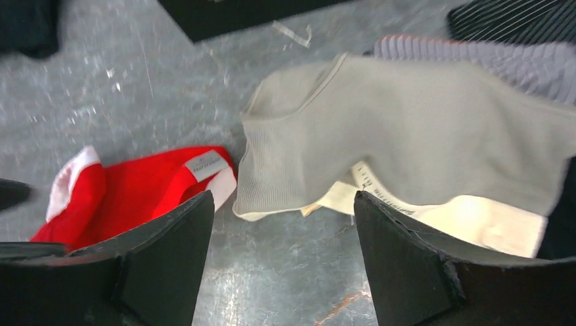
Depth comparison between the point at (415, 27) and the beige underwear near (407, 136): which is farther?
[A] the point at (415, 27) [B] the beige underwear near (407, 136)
A
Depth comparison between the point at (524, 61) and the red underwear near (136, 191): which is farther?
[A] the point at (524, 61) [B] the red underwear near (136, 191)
B
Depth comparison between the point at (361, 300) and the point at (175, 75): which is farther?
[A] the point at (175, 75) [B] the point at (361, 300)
A
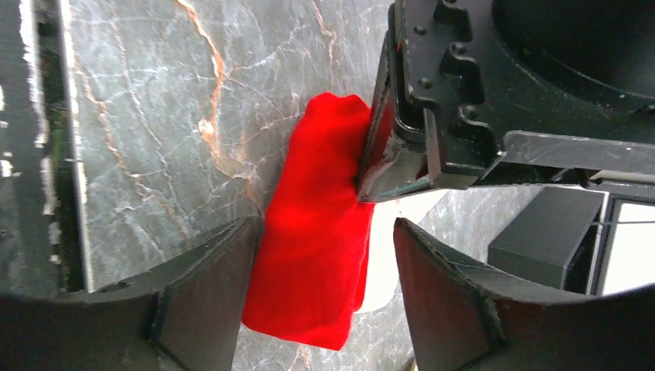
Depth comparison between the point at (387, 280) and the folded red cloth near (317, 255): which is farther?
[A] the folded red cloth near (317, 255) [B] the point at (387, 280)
B
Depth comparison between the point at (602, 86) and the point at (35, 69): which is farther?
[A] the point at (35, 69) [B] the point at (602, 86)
A
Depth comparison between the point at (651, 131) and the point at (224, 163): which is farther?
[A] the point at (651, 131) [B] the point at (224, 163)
B
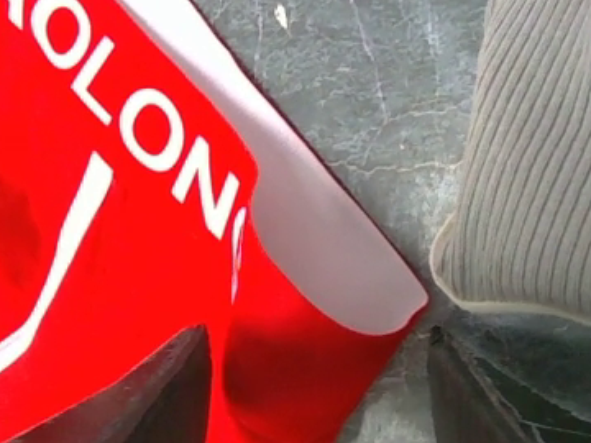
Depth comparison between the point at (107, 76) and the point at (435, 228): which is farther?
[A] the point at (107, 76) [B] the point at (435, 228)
A
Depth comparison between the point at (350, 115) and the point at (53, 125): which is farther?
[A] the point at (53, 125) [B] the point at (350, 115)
A
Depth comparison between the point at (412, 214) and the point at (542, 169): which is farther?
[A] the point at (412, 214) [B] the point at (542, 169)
A
